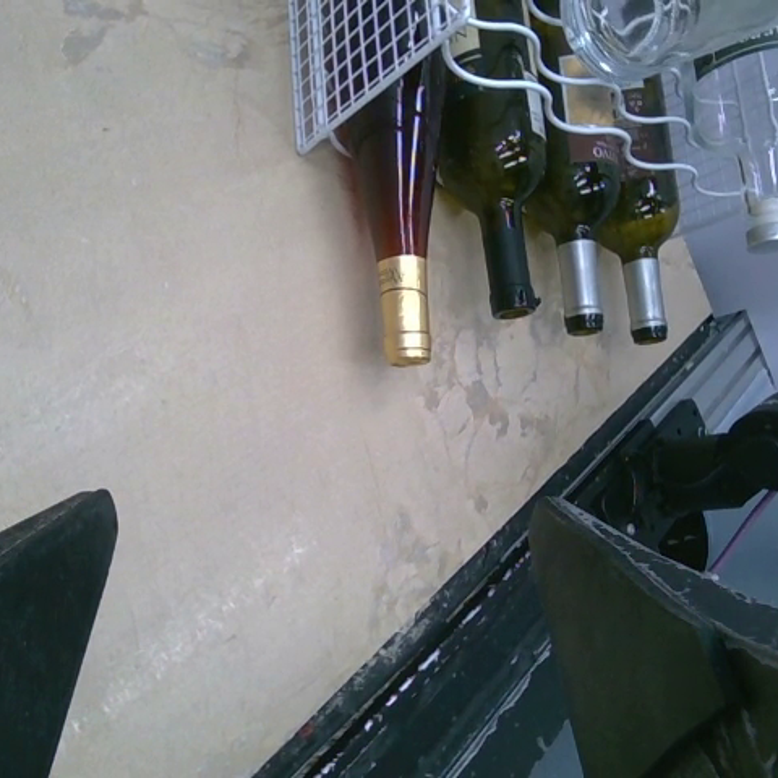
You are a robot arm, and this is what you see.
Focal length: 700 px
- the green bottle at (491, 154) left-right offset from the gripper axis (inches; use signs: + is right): +4
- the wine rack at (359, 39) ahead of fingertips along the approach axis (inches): 13
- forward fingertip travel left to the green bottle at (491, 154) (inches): 14
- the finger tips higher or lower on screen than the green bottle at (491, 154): lower
